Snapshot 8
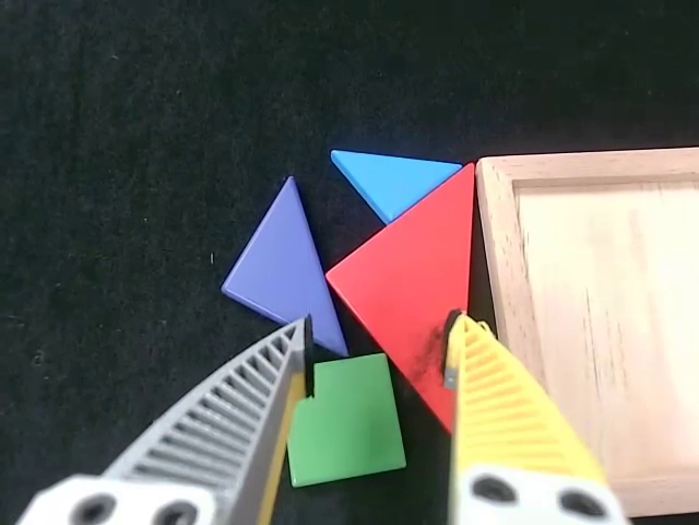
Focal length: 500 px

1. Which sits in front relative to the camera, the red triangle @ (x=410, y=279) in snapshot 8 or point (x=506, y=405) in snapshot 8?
Point (x=506, y=405) in snapshot 8.
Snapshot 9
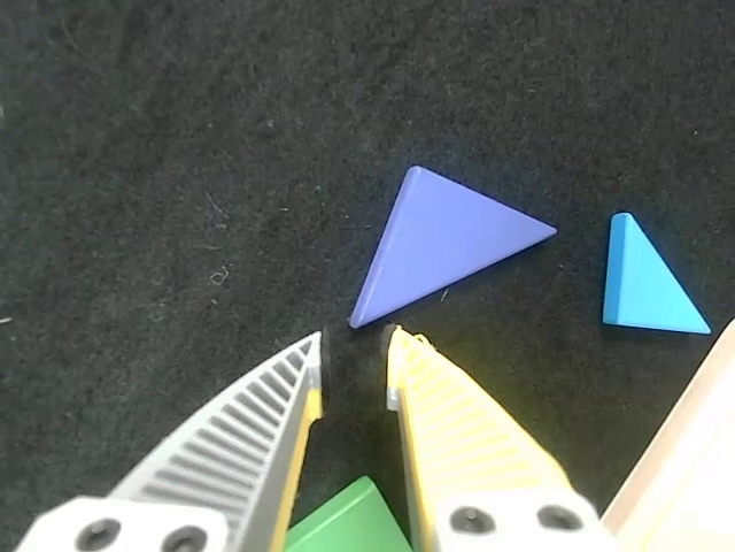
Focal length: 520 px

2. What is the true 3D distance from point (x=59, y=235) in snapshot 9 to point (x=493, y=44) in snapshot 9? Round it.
5 inches.
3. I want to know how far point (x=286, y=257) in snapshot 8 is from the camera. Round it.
7 inches.
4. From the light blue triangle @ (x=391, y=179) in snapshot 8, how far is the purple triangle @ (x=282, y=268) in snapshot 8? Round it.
2 inches.
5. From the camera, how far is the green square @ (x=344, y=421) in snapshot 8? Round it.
6 inches.
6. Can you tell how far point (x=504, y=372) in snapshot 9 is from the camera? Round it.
6 inches.
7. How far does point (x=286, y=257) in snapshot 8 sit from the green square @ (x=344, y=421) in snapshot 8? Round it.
2 inches.
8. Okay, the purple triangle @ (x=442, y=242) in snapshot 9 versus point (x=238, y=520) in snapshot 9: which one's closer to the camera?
Point (x=238, y=520) in snapshot 9.
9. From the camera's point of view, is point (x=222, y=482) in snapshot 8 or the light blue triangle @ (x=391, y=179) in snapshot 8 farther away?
The light blue triangle @ (x=391, y=179) in snapshot 8.
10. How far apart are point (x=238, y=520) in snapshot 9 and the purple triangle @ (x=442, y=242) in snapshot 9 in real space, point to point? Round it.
4 inches.
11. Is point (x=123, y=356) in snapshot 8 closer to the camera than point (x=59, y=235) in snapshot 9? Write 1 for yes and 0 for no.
0
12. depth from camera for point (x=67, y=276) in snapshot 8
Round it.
7 inches.
